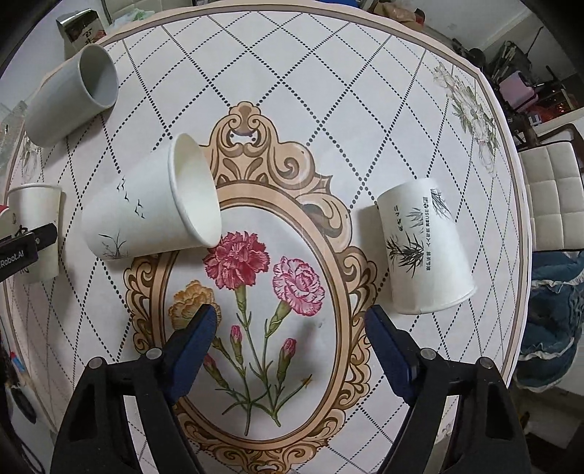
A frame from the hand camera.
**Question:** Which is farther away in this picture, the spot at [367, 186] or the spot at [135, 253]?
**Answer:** spot at [367, 186]

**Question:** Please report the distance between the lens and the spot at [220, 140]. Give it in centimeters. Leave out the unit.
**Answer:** 16.7

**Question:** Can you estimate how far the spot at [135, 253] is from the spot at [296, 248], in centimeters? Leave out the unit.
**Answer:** 11.8

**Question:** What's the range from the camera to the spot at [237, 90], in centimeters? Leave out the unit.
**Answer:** 16.9

